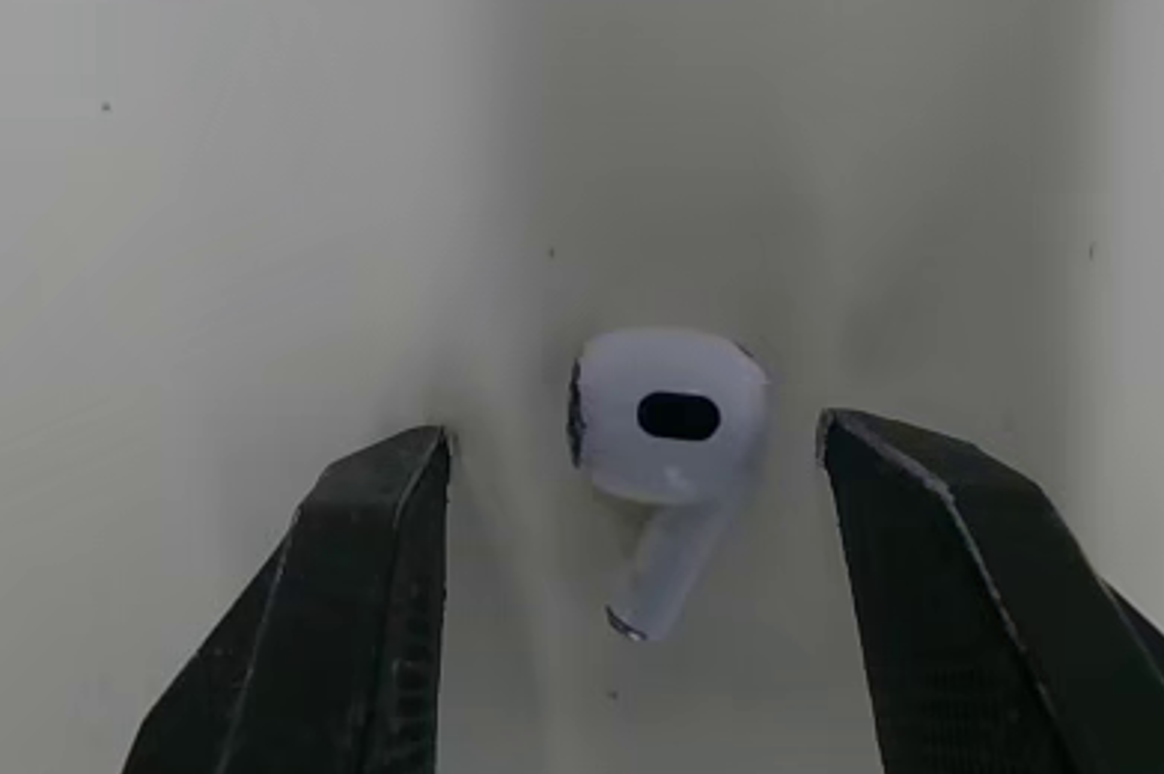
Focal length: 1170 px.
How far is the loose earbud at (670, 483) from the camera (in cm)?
10.2
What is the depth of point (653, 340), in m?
0.097
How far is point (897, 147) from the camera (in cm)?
9.5
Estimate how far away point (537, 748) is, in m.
0.110
